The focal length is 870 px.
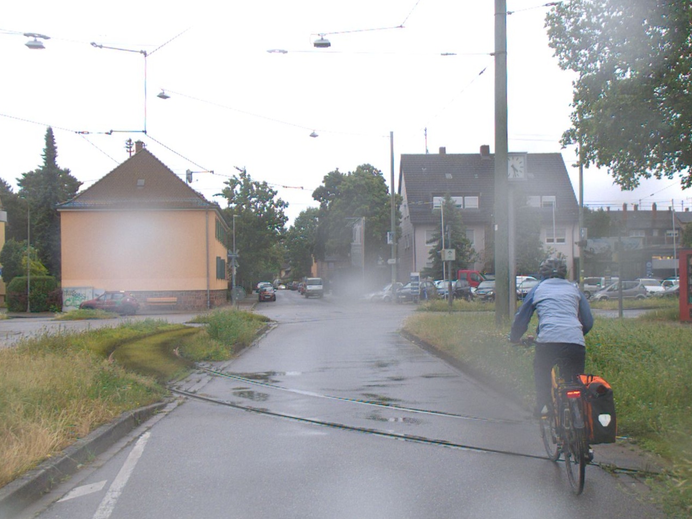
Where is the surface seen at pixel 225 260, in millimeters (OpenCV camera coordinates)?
(-10325, 99, 74951)

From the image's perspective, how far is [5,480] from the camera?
6.07 m

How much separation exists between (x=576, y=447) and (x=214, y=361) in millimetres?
12564

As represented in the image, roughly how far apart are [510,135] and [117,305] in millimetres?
40537

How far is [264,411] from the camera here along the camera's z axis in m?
10.7

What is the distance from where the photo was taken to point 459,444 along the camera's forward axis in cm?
819

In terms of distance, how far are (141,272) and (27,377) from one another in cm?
5155

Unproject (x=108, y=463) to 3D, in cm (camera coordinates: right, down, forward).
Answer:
(-206, 169, 757)

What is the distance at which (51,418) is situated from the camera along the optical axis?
801cm

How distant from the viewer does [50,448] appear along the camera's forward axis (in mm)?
7044

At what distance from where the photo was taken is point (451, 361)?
1706 centimetres

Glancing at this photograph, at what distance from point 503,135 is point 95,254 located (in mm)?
45174

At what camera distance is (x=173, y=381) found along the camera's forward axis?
13.9 meters

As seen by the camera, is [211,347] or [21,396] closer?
[21,396]

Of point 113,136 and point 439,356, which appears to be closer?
point 439,356

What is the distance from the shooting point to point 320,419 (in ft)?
32.6

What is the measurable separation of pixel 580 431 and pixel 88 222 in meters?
57.1

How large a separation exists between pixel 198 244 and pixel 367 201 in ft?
72.3

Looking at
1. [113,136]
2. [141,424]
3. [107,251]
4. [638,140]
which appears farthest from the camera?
[107,251]

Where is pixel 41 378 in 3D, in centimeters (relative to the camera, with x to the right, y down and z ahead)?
(-324, 121, 933)

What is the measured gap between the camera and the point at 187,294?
6017cm

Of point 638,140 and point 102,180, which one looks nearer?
point 638,140

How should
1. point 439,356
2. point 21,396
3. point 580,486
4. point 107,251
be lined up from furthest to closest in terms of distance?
point 107,251, point 439,356, point 21,396, point 580,486
